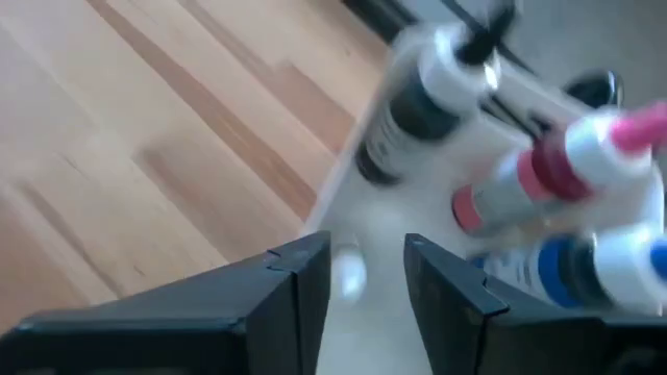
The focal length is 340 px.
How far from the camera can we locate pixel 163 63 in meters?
0.204

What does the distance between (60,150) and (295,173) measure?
12.2cm

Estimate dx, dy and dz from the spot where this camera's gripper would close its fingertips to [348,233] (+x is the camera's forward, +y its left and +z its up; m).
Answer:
(0.086, 0.006, -0.007)

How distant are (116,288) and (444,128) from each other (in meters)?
0.168

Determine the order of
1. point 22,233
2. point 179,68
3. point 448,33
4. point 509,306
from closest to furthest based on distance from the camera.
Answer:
1. point 509,306
2. point 448,33
3. point 22,233
4. point 179,68

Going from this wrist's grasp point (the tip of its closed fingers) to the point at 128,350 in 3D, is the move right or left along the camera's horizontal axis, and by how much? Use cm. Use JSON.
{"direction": "left", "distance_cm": 3.3}

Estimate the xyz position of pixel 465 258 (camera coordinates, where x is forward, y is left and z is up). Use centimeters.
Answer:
(20.2, -7.5, -4.2)

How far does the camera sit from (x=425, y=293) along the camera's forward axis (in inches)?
3.38

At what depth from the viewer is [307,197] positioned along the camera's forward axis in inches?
7.76

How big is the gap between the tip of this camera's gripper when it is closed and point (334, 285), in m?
0.080

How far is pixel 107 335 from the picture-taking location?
3.5cm

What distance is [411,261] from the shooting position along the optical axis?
96mm

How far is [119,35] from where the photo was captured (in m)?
0.203

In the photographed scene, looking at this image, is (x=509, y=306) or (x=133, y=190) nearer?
(x=509, y=306)

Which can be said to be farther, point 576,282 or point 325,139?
point 325,139

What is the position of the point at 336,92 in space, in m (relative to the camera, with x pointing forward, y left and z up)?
(0.226, 0.003, 0.065)

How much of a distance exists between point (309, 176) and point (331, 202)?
0.021 meters

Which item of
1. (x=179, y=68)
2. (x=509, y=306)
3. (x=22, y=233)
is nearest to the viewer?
(x=509, y=306)

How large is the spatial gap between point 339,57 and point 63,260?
19.7 centimetres

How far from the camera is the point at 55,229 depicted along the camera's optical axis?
0.162m

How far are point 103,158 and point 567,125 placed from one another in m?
0.234

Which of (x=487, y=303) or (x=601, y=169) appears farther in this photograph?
(x=601, y=169)

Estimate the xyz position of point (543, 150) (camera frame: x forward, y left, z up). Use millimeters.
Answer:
(143, -87, 16)

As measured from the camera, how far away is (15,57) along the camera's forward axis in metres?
0.184

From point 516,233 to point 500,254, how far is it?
0.026m

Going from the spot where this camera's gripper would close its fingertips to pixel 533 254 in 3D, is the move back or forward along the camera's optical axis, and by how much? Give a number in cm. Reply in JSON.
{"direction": "forward", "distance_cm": 3.7}

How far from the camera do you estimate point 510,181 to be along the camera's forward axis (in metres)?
0.160
